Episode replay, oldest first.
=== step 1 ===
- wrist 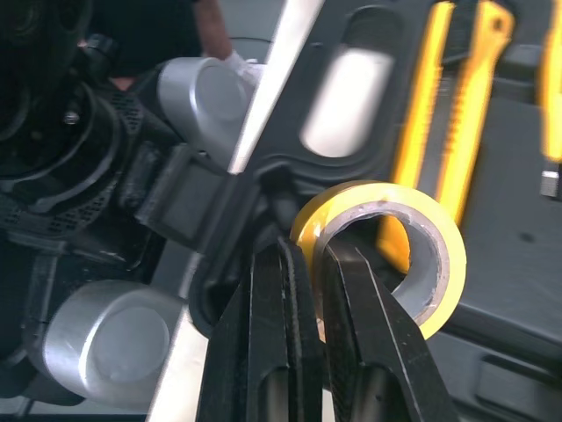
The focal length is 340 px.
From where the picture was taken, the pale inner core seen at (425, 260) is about 0.099 metres away.
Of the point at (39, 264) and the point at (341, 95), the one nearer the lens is the point at (341, 95).
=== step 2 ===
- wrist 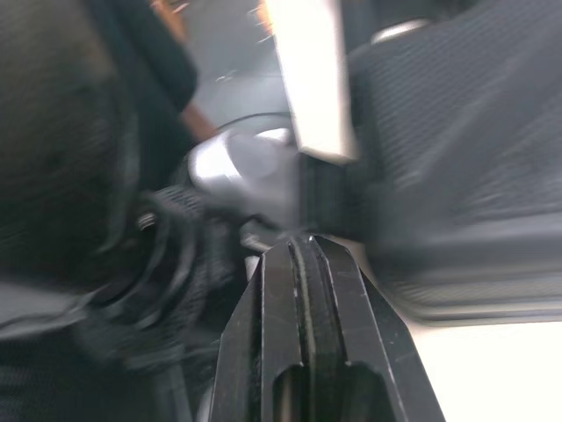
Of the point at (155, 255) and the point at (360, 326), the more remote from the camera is the point at (155, 255).
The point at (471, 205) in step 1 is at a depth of 0.129 metres.
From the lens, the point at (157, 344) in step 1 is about 0.246 metres away.
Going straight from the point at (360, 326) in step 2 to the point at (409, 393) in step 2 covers 0.013 metres.
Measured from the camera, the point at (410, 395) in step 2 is 0.053 metres away.
